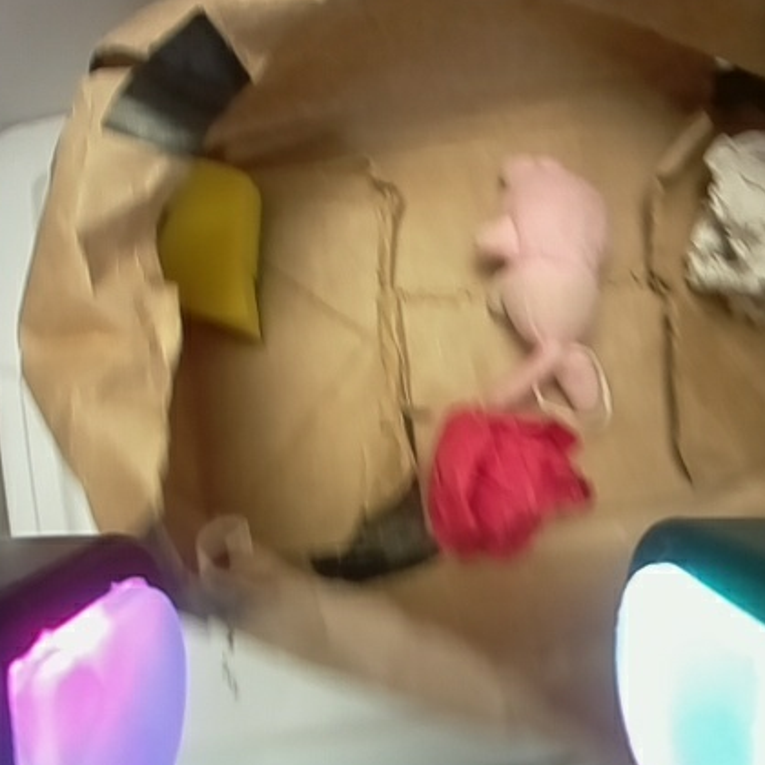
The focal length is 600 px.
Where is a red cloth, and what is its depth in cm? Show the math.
Position in the image: (505, 481)
Edge pixels: (499, 558), (522, 414)
Span in the image = √((522 - 499)² + (558 - 414)²) = 146 px
Physical span ≈ 4.8 cm
Distance = focal length × physical span / span in the image = 600 × 4.8 / 146 = 19.7 cm
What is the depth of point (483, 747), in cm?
22.3
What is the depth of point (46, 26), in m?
0.21
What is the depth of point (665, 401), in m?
0.23
